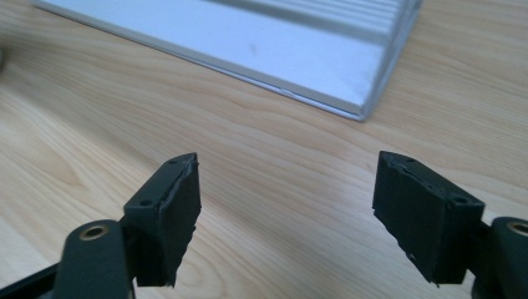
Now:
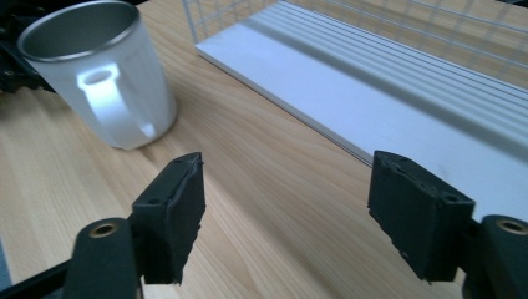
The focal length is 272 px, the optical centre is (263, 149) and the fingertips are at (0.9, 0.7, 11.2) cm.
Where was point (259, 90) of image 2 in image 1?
[98, 24]
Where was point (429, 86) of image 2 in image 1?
out of view
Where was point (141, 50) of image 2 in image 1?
out of view
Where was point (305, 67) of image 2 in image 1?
out of view
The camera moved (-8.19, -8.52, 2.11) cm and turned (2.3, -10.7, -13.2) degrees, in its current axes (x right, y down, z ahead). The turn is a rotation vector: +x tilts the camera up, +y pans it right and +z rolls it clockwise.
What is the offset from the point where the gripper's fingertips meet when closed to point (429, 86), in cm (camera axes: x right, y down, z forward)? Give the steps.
In image 1: out of view, so can't triangulate
Depth by eye ≈ 25.3 cm
Right of the camera ≈ 15.6 cm
Down from the camera ≈ -5.9 cm
Offset = (right, down, depth) − fingertips = (15.6, -5.9, 25.3) − (0.9, 0.7, 11.2) = (14.7, -6.6, 14.1) cm
Would the fingertips close on that exact spot? no
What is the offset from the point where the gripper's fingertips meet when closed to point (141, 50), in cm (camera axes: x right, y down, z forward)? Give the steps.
In image 1: out of view, so can't triangulate
Depth by eye ≈ 20.4 cm
Right of the camera ≈ -9.3 cm
Down from the camera ≈ -7.5 cm
Offset = (right, down, depth) − fingertips = (-9.3, -7.5, 20.4) − (0.9, 0.7, 11.2) = (-10.2, -8.2, 9.2) cm
Would the fingertips close on that exact spot? no
